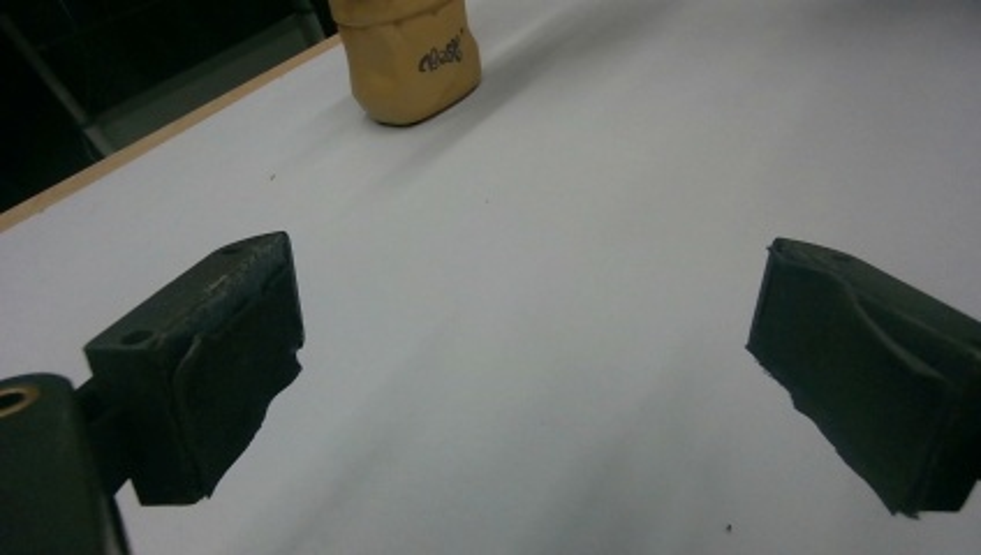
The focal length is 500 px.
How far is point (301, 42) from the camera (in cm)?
173.1
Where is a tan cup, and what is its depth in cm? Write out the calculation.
Position in the image: (410, 45)
Edge pixels: (351, 67), (469, 36)
Size in the image = √((469 − 351)² + (67 − 36)²) = 122 px
Physical size ≈ 7.4 cm
Distance from the camera = focal length × physical size / size in the image = 500 × 7.4 / 122 = 30.3 cm
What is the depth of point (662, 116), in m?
0.262
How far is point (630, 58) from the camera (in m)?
0.318
